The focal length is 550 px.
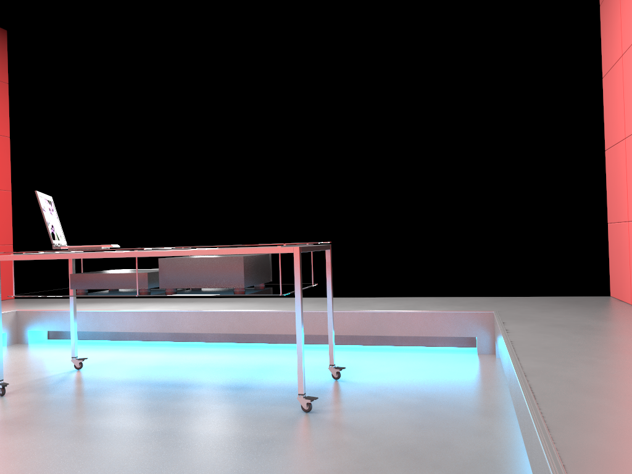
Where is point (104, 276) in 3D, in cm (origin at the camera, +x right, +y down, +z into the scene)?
(-102, 19, 265)

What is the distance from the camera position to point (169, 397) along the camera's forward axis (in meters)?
2.51

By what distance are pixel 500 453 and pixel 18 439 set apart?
1710 mm

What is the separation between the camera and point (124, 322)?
3848mm

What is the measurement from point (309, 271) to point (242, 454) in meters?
2.57

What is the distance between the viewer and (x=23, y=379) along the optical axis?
295 cm

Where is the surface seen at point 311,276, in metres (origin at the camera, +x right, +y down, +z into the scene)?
(-0.04, 0.31, 4.32)

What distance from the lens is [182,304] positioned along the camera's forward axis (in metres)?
4.12

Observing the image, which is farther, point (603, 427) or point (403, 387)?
point (403, 387)

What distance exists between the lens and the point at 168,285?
2559 millimetres

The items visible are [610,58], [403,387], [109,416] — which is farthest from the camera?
[610,58]

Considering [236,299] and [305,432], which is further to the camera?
[236,299]

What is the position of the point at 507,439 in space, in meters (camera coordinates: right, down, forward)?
(0.65, 0.69, 1.86)

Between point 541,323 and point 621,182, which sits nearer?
point 541,323

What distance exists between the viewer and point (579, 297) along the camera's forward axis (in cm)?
374

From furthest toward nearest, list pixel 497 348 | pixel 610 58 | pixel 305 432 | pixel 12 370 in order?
pixel 610 58
pixel 12 370
pixel 497 348
pixel 305 432

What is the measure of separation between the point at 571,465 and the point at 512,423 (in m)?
1.02

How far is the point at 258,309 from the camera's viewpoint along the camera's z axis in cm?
366

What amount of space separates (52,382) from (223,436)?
4.47ft

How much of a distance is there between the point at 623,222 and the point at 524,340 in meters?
1.59

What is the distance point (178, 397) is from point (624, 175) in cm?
286

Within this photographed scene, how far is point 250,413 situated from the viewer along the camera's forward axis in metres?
2.24

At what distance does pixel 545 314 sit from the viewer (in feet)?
9.90
